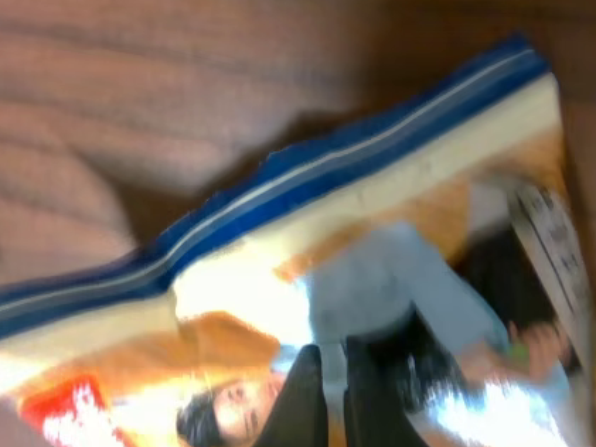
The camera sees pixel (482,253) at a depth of 0.08 meters.
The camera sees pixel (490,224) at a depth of 0.08 meters.
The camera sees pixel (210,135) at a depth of 0.11 meters.
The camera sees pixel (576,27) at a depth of 0.09 meters.
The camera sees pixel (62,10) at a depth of 0.11 meters.
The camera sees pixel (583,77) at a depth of 0.09 meters.
